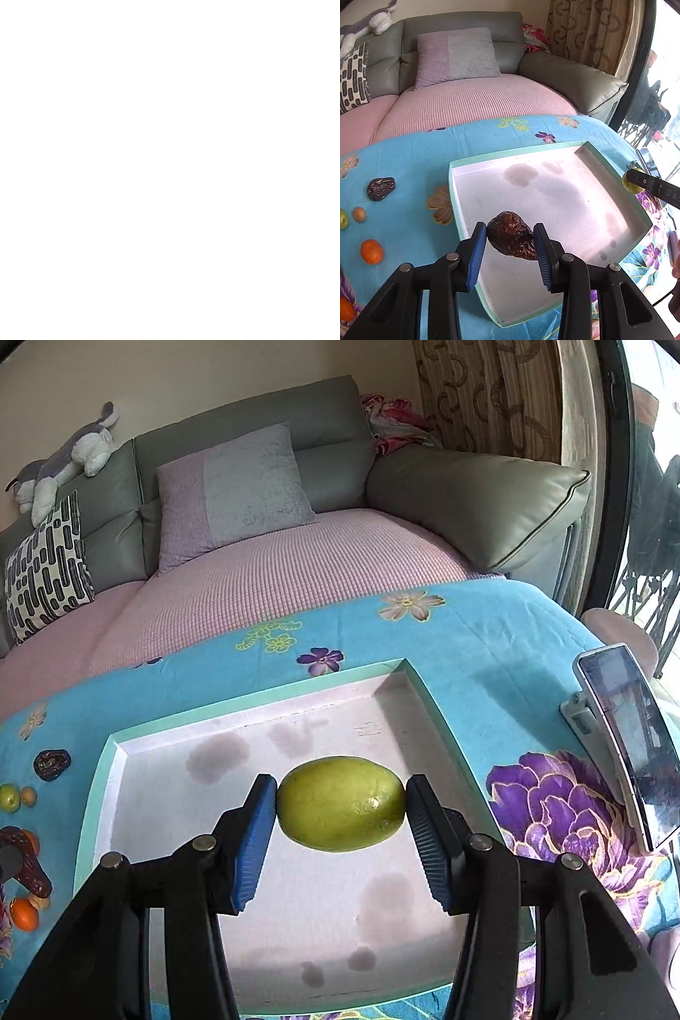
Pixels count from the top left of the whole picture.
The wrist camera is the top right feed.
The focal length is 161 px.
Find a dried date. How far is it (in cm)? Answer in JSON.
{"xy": [512, 239], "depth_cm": 10.4}
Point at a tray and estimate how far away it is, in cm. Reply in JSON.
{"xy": [644, 220], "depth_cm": 21.1}
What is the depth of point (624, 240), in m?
0.205
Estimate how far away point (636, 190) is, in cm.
14.0
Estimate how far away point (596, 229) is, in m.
0.215
